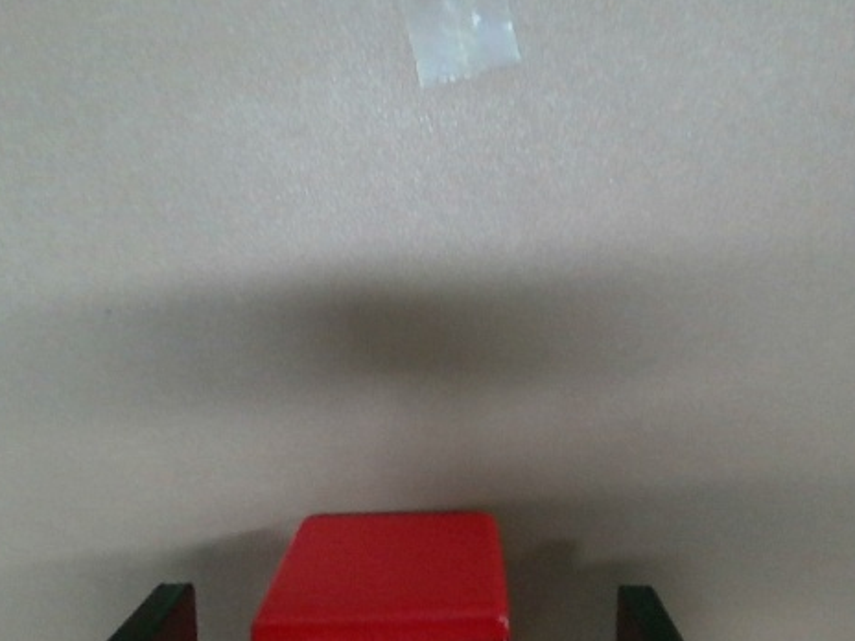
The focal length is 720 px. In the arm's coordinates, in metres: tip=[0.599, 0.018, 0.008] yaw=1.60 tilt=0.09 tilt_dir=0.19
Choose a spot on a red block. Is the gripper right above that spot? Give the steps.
Red block: at (384, 638)
Going straight down, the gripper lands at: (408, 602)
Error right in the image: about -0.003 m
Error up in the image: about 0.010 m, ignoring height (the point only appears below the landing spot because of the viewpoint)
Image right, in the arm's axes = (cos(yaw), sin(yaw)) = (cos(1.60), sin(1.60)) = (-0.029, 1.000)
Image up, in the arm's axes = (-sin(yaw), cos(yaw)) = (-1.000, -0.029)
Move = error right * image right + error up * image up = -0.003 * (-0.029, 1.000) + 0.010 * (-1.000, -0.029) = (-0.010, -0.003) m
New position = tip + move = (0.599, 0.018) + (-0.010, -0.003) = (0.589, 0.015) m
Distance to move = sqrt((-0.010)^2 + (-0.003)^2) = 0.010 m
Lined up (within 0.02 m)? 0.010 < 0.02, so yes
